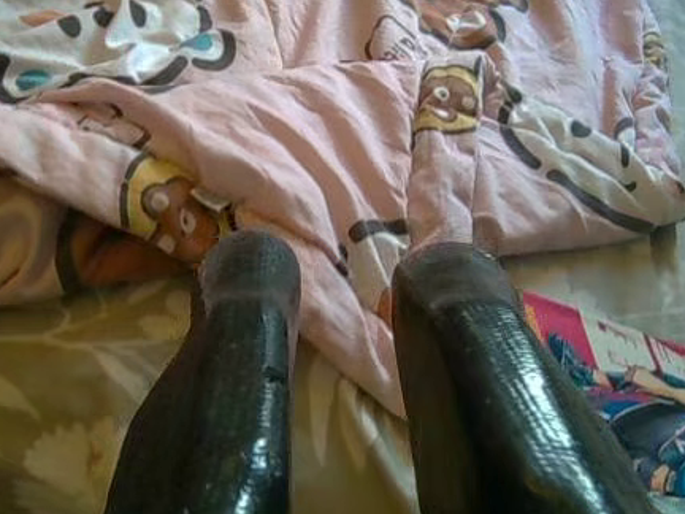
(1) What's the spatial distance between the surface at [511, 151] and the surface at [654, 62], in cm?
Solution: 25.6
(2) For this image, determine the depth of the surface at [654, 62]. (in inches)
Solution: 25.0
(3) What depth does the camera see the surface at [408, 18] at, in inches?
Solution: 22.9
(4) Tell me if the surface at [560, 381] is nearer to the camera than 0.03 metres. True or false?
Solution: false
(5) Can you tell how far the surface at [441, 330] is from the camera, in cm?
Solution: 7.4
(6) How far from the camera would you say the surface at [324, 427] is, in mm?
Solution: 345
